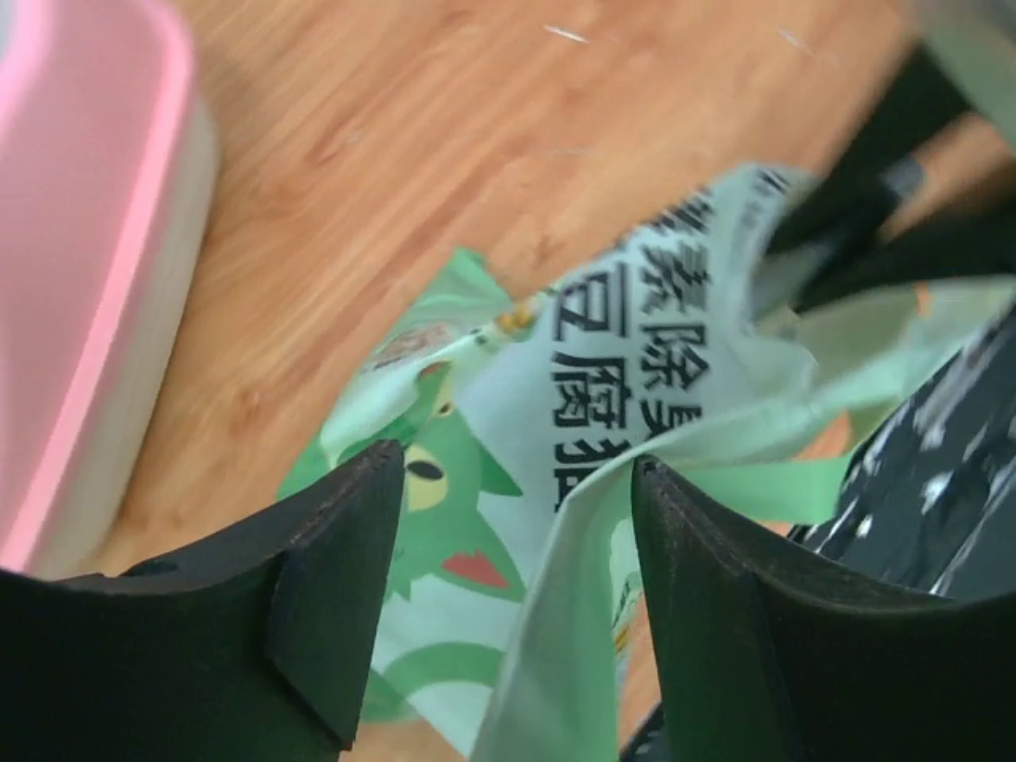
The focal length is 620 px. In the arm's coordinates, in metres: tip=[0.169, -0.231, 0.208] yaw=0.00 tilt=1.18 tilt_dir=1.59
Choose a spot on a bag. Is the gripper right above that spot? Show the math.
Bag: at (524, 413)
Spot straight below the gripper: (526, 498)
Offset right in the image ≈ -0.001 m
Offset up in the image ≈ 0.028 m
Image right, in the arm's axes = (cos(yaw), sin(yaw)) = (cos(0.00), sin(0.00)) = (1.000, 0.000)
Image up, in the arm's axes = (-sin(yaw), cos(yaw)) = (0.000, 1.000)
Move = offset right × image right + offset up × image up = -0.001 × (1.000, 0.000) + 0.028 × (0.000, 1.000) = (-0.001, 0.028) m
Goal = tip + move = (0.169, -0.231) + (-0.001, 0.028) = (0.168, -0.203) m
Length of the move = √((-0.001)² + 0.028²) = 0.028 m
Lined up (within 0.02 m)? 0.028 ≥ 0.02, so no
